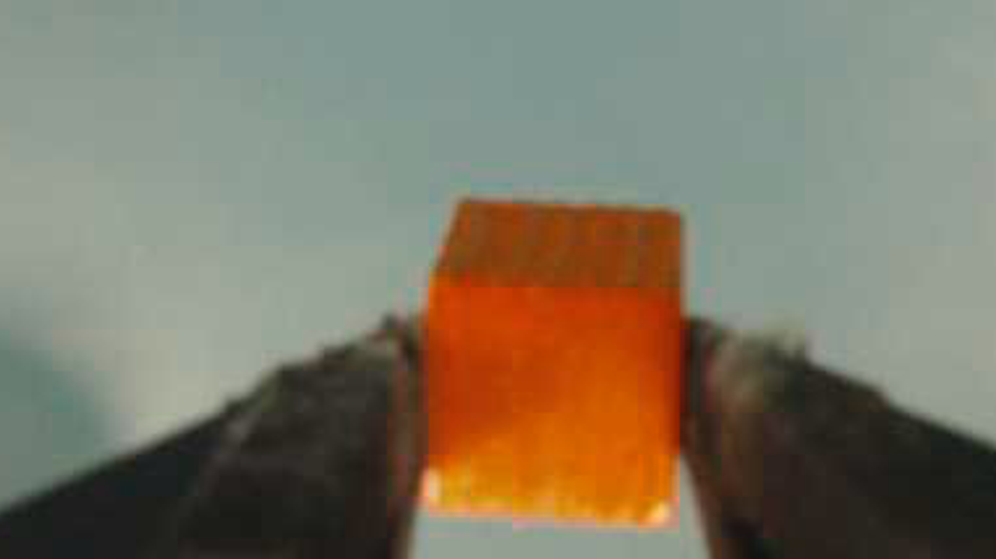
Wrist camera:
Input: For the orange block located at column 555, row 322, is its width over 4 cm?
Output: no
